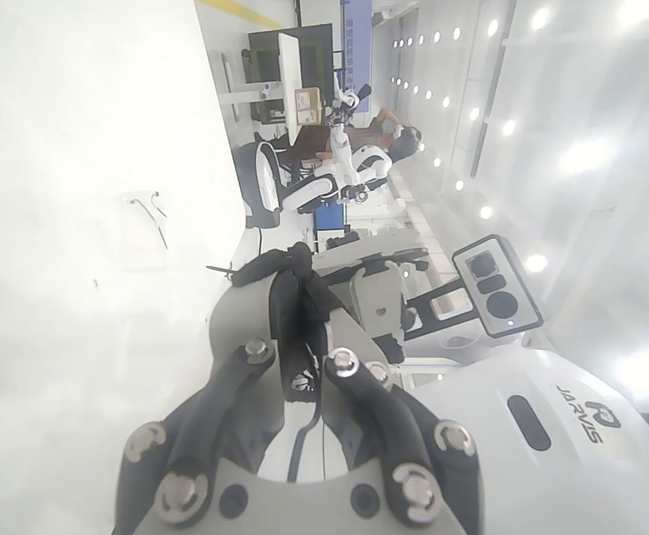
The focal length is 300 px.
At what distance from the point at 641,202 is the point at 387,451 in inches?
193.90

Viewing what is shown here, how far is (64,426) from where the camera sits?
0.843 ft

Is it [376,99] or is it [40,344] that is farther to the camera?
[376,99]

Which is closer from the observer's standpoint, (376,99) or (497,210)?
(497,210)

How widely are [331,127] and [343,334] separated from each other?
246.3 cm

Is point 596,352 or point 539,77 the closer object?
point 596,352

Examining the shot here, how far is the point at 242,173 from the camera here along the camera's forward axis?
8.009 feet

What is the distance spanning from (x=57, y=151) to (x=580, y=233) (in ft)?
17.021

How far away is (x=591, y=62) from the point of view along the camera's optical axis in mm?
4008

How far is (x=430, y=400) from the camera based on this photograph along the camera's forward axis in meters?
0.461

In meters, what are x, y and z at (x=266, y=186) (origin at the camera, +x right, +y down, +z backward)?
(-0.489, -0.655, -2.518)

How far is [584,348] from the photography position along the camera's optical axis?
13.120 feet

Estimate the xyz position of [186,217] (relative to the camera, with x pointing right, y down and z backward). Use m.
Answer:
(-0.231, -0.081, -0.501)

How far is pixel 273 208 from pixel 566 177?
400.6 centimetres

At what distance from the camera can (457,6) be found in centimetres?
578.4

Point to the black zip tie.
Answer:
[226,271]

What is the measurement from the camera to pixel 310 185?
2.632m

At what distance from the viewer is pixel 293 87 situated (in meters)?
2.151
